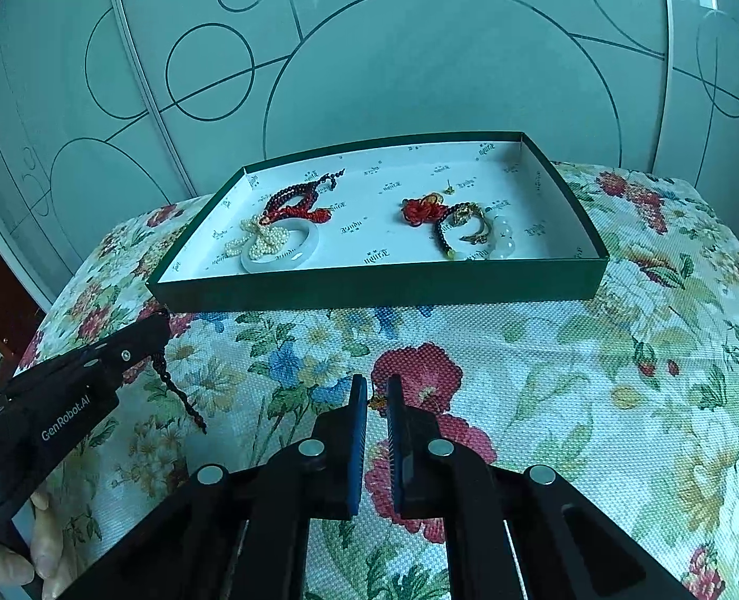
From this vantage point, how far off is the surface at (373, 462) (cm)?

I'd say 13.9 cm.

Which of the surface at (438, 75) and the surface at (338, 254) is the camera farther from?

The surface at (438, 75) is more distant.

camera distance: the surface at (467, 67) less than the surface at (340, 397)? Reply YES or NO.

NO

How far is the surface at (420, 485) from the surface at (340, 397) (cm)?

Close to 10.2 cm.

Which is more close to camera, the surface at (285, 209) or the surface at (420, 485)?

That's the surface at (420, 485).

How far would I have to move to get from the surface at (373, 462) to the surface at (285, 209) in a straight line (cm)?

Around 22.9 cm, point to point.

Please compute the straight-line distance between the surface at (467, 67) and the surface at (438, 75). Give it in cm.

I get 3.6 cm.

